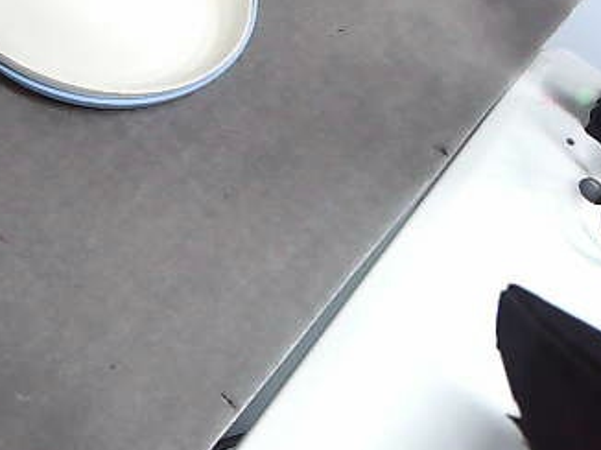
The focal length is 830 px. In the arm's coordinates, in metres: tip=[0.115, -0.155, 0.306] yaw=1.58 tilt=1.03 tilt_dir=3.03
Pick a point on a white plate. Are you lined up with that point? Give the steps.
White plate: at (113, 10)
Where the gripper would land if lowered vertically: below the image
Error right in the image ≈ 0.001 m
Error up in the image ≈ 0.322 m
Image right, in the arm's axes = (cos(yaw), sin(yaw)) = (cos(1.58), sin(1.58)) = (-0.009, 1.000)
Image up, in the arm's axes = (-sin(yaw), cos(yaw)) = (-1.000, -0.009)
Move = error right × image right + error up × image up = 0.001 × (-0.009, 1.000) + 0.322 × (-1.000, -0.009) = (-0.322, -0.002) m
Target = tip + move = (0.115, -0.155) + (-0.322, -0.002) = (-0.207, -0.157) m
Length of the move = √((-0.322)² + (-0.002)²) = 0.322 m
Lined up (within 0.02 m)? 0.322 ≥ 0.02, so no
